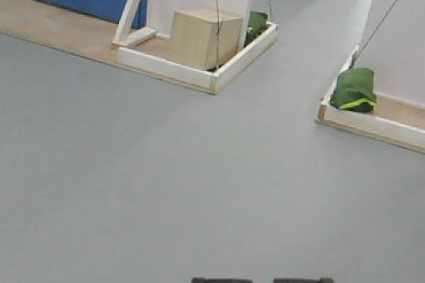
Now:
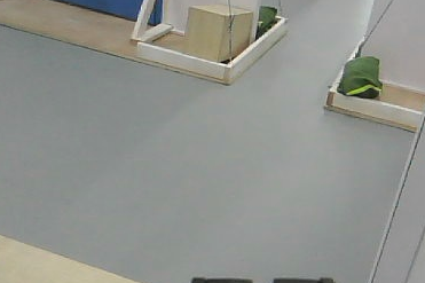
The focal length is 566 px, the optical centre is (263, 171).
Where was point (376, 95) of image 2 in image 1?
[370, 109]
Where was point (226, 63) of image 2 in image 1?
[212, 71]
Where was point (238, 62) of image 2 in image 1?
[226, 70]
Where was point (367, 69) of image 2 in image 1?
[361, 81]
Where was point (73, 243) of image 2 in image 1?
[35, 276]
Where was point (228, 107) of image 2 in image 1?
[214, 119]
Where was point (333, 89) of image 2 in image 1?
[326, 102]
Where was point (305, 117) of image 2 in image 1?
[295, 131]
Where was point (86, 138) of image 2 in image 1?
[57, 152]
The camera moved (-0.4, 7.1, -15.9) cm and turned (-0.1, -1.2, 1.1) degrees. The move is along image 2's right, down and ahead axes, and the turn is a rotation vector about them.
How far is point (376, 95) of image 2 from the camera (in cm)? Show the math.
Same point in image 1: (370, 109)
Lens distortion: small
Corrected for the turn = (370, 109) rotated by (0.1, 1.2, -1.1) degrees = (381, 106)
Shift in y = 106 - 95 = 11 px
Pixels from centre = 106 - 171 = -65 px
Depth = (focal length * move down - pixels from centre * move ahead) / shift = (566 * 7.1 - (-65) * (-15.9)) / 11 = (4018.6 - 1033.5) / 11 = 2985.1 / 11 = 271.4 cm
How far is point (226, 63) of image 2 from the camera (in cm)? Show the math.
Same point in image 1: (212, 71)
Lens distortion: small
Corrected for the turn = (212, 71) rotated by (0.1, 1.2, -1.1) degrees = (222, 71)
Shift in y = 71 - 63 = 8 px, too small to triangulate
Depth: about 297.9 cm
